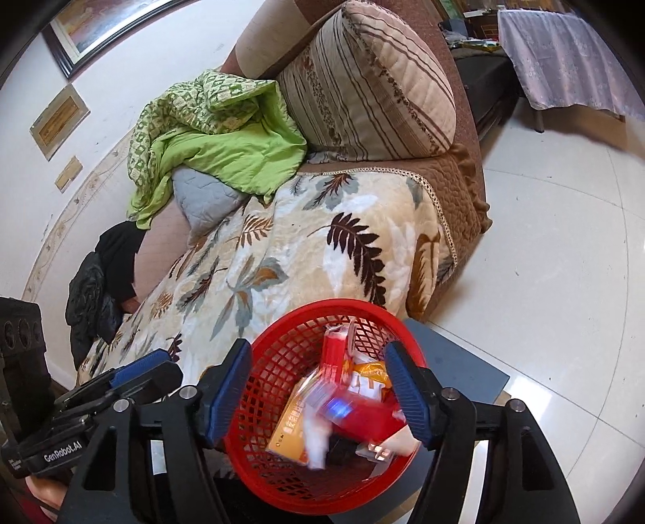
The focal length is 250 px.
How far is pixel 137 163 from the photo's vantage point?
0.669 meters

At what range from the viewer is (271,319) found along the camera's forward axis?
0.314 m

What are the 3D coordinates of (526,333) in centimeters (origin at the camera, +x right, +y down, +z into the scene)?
(52.5, 13.8, 44.8)

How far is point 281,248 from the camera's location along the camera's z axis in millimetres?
398

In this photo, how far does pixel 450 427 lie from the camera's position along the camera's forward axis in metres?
0.061

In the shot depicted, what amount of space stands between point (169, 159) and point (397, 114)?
30.70 inches

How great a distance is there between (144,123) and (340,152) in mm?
814

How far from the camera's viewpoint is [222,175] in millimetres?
689

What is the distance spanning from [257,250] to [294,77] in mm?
486

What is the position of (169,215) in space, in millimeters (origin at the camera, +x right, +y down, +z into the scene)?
(-568, -240, 800)

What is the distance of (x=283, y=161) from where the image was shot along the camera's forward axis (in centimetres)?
65.3

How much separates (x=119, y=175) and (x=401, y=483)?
1.403m

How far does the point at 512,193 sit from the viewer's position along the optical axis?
2.339ft

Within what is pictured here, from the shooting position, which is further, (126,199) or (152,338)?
(126,199)

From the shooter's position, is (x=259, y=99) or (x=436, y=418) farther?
(x=259, y=99)

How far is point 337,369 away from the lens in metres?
0.242

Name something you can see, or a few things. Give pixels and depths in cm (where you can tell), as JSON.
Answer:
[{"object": "black jacket", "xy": [101, 282]}, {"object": "red cigarette pack", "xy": [357, 415]}, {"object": "pale tiled floor", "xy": [564, 262]}, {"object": "green quilt", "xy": [226, 149], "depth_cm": 66.0}, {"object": "red mesh basket", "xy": [339, 306]}, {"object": "white spray bottle", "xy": [315, 441], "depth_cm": 22.2}]
